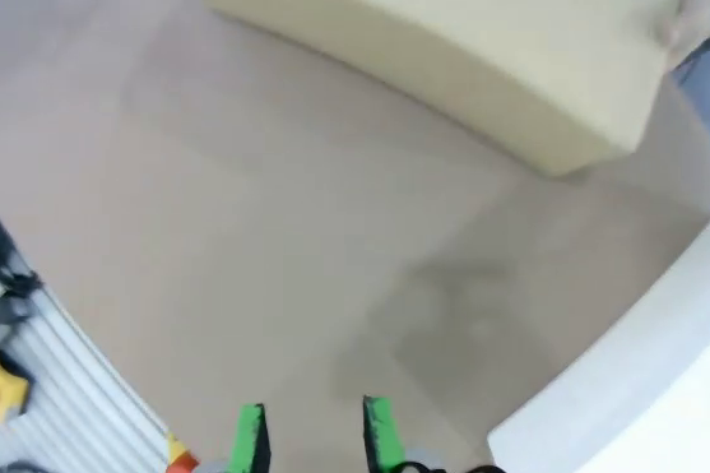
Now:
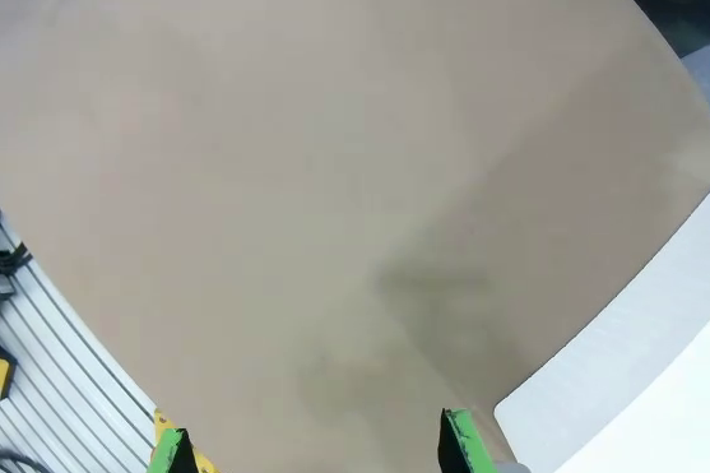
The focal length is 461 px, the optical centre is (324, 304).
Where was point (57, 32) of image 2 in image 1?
[63, 70]
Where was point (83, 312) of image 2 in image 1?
[98, 342]
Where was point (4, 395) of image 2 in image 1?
[23, 411]
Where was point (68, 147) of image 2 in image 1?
[78, 185]
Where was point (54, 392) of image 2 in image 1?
[71, 408]
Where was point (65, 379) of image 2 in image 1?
[82, 396]
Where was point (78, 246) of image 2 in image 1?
[91, 280]
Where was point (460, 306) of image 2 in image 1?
[451, 339]
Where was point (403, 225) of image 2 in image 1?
[396, 263]
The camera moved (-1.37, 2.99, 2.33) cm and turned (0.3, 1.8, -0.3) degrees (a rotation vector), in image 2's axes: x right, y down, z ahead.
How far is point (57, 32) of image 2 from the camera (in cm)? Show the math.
In image 1: (63, 70)
Lens distortion: too large to triangulate
Estimated depth: about 34.2 cm
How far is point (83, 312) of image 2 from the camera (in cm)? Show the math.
In image 1: (98, 342)
Lens distortion: too large to triangulate
Estimated depth: about 38.5 cm
